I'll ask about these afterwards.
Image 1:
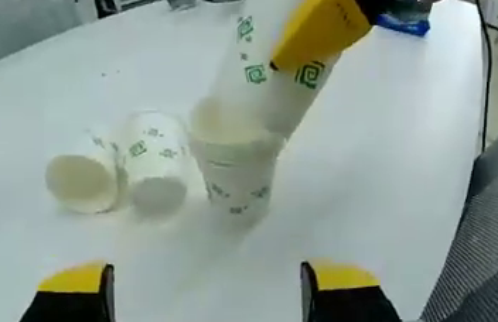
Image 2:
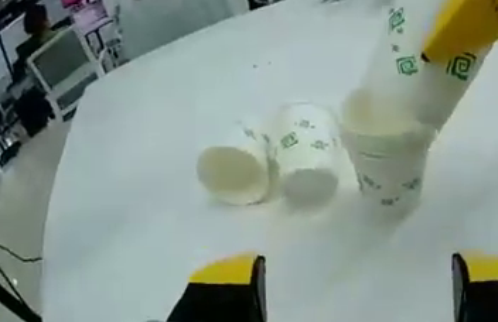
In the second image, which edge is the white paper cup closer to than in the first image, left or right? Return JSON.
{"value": "right"}

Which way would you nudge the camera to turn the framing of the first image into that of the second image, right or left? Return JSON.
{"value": "left"}

